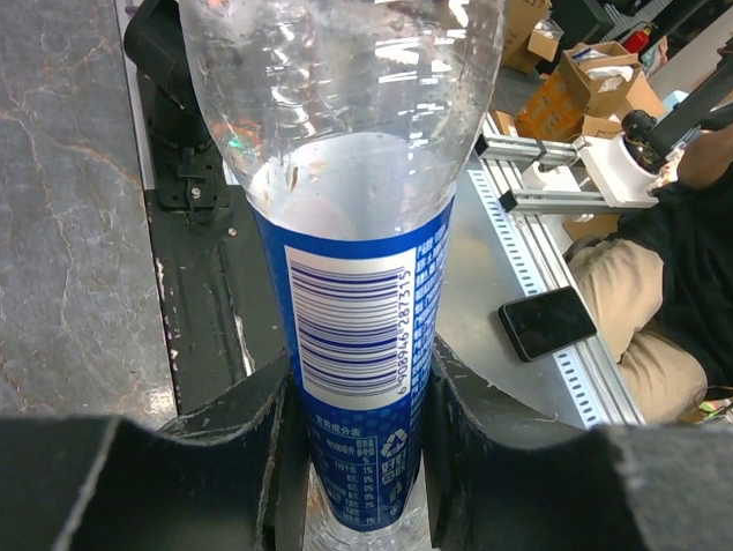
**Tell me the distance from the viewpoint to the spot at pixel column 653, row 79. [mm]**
3626 mm

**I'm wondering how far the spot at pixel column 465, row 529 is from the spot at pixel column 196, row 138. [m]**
0.474 m

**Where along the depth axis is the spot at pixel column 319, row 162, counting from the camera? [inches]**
2.8 in

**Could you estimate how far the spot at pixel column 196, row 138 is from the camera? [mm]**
466 mm

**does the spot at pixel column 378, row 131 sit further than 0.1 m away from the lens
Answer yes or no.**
No

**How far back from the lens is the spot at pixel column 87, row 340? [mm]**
368 mm

